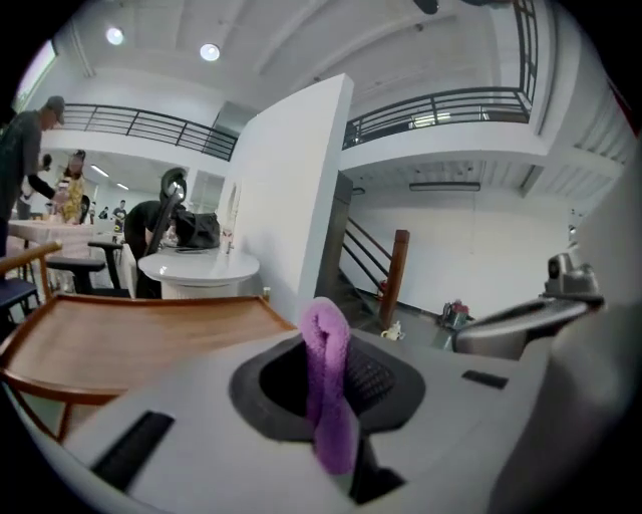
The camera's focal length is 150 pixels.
### Estimate how far from the lens the spot at [386, 238] is.
9.3ft

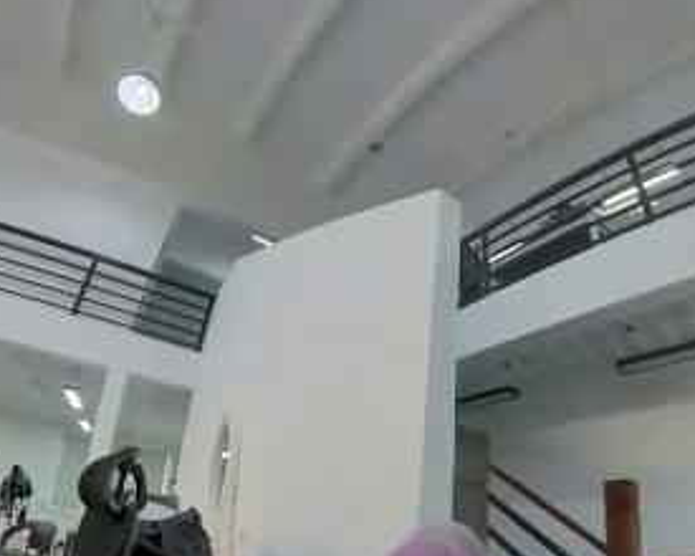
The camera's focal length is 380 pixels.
### Estimate how far from the lens the spot at [142, 142] is.
15.8ft

